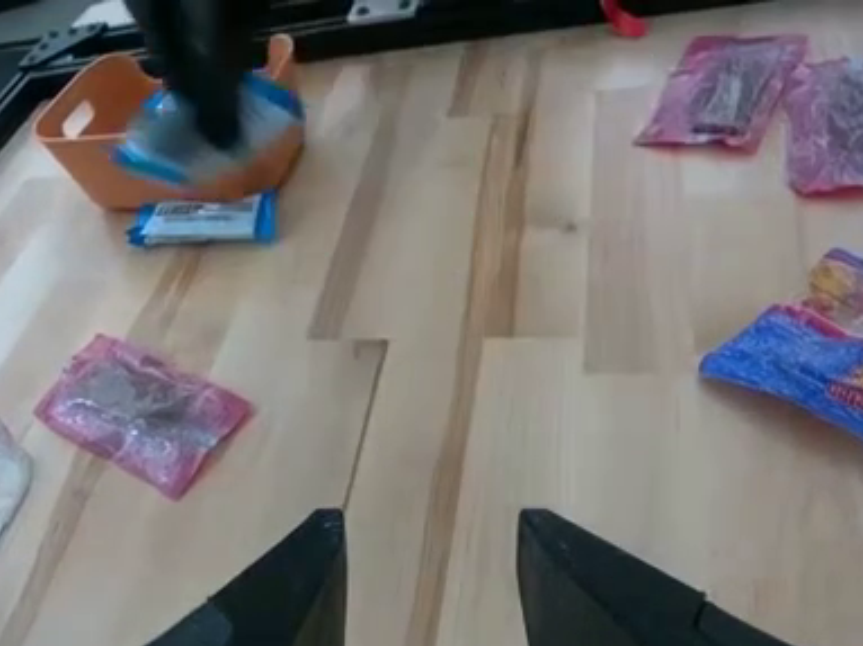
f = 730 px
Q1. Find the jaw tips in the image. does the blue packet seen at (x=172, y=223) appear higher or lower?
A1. higher

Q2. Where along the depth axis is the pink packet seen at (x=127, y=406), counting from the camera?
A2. approx. 14.0 in

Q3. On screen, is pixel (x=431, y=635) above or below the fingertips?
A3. below

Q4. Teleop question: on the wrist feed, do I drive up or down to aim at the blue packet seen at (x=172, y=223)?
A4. up

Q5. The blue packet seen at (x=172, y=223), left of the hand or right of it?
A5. left

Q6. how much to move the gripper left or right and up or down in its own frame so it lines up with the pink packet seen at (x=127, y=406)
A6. left by 5.0 in, then down by 2.5 in

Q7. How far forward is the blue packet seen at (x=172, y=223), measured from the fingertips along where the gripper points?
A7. approx. 13.2 in

